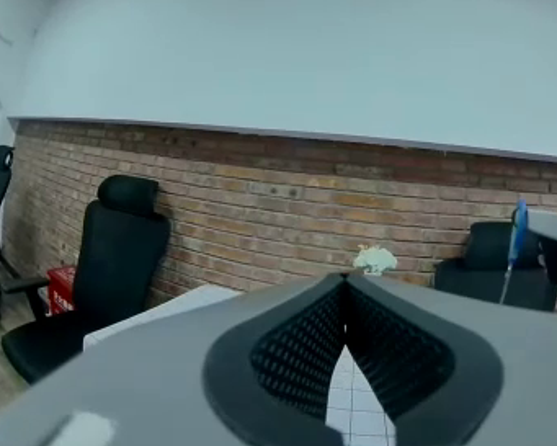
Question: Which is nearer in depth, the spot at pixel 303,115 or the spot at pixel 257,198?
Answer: The spot at pixel 303,115.

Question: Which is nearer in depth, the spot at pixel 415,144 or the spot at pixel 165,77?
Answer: The spot at pixel 415,144.

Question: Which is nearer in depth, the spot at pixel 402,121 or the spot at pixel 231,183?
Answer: The spot at pixel 402,121.

